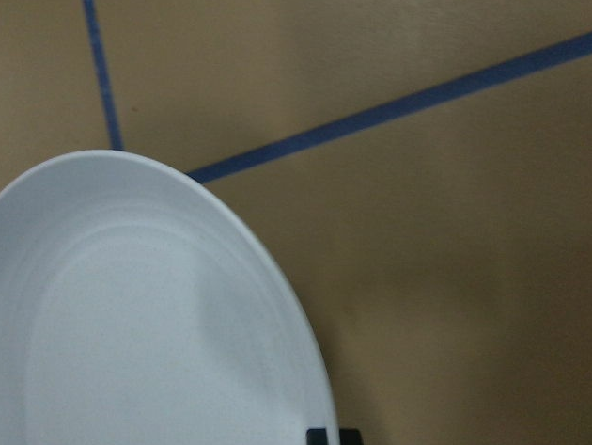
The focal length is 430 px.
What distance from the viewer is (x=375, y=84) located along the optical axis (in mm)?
234

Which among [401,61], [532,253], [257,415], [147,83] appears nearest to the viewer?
[257,415]

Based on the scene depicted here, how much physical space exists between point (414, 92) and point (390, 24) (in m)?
0.040

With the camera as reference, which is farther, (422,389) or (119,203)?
(422,389)

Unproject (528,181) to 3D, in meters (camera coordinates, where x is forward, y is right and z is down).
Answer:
(0.209, 0.112, -0.020)

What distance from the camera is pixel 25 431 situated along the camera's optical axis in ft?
0.731

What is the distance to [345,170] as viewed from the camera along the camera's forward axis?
0.238 m

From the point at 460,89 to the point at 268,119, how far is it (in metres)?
0.106

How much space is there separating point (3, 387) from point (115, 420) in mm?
70

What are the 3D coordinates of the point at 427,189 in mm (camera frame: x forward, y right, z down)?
(224, 68, -17)

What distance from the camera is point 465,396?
8.54 inches

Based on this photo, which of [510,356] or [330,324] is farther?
[330,324]

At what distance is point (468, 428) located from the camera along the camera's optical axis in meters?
0.216

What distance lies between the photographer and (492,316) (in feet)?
0.699

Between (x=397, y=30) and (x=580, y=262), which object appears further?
(x=397, y=30)

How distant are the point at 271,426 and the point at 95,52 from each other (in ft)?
0.877

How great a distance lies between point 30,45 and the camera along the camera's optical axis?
320mm

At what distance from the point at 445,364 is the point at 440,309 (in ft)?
0.090

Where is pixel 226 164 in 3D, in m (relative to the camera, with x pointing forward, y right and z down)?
(0.262, -0.042, -0.035)

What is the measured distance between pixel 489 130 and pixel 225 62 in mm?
156

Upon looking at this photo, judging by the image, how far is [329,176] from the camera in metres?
0.241

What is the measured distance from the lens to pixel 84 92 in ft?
0.992

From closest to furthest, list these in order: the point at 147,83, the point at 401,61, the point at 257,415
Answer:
the point at 257,415, the point at 401,61, the point at 147,83
